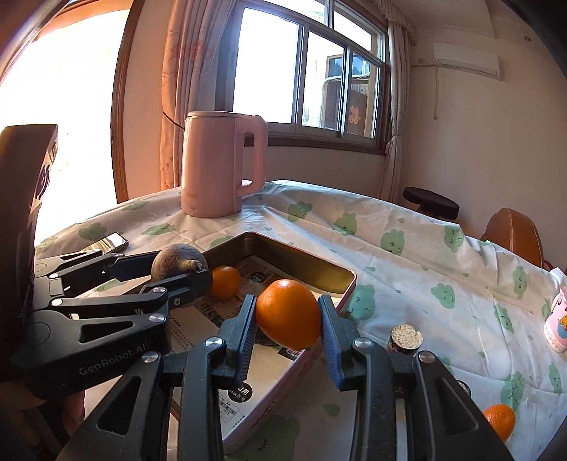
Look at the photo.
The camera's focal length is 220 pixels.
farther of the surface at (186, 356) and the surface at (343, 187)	the surface at (343, 187)
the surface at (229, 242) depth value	25 centimeters
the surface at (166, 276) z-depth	13 centimeters
